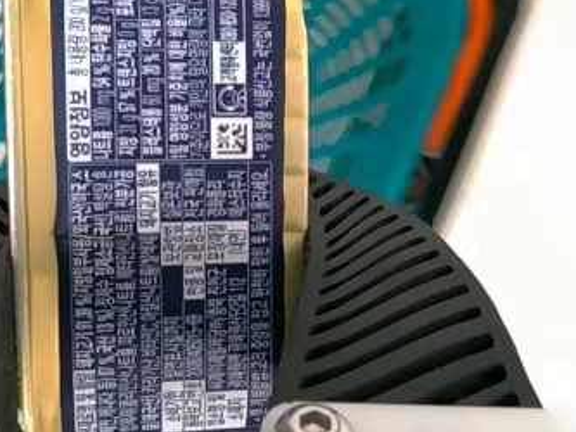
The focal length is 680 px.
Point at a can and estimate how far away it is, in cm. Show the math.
Pixel: (154, 57)
Edge pixels: (11, 199), (307, 190)
Span in the image = √((307 - 11)² + (199 - 190)²) = 296 px
Actual span ≈ 4.8 cm
Distance = focal length · actual span / span in the image = 680 · 4.8 / 296 = 11.0 cm
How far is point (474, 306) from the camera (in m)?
0.093
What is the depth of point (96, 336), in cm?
11.0
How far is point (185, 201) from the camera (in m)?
0.110
